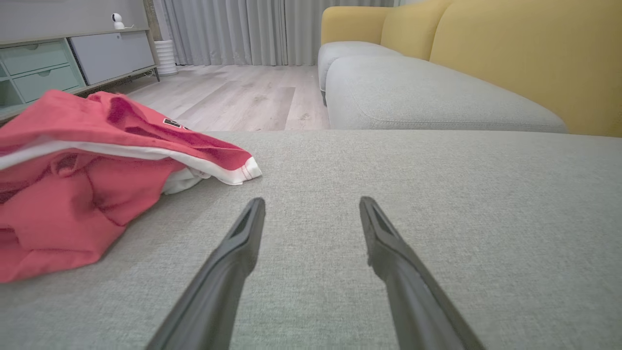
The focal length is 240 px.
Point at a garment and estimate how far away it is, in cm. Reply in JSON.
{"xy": [87, 170], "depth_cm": 18.0}
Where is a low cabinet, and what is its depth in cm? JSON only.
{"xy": [73, 58], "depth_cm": 150.7}
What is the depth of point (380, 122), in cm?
57.0
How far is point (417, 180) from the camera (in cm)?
24.8
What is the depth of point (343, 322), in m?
0.139
